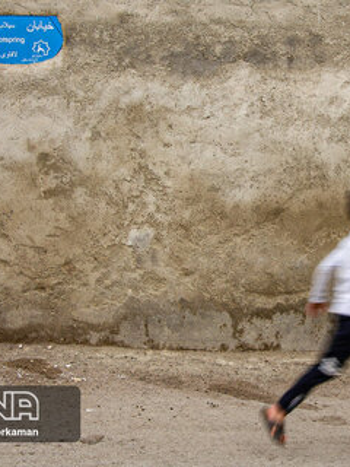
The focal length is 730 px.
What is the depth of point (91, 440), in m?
3.821
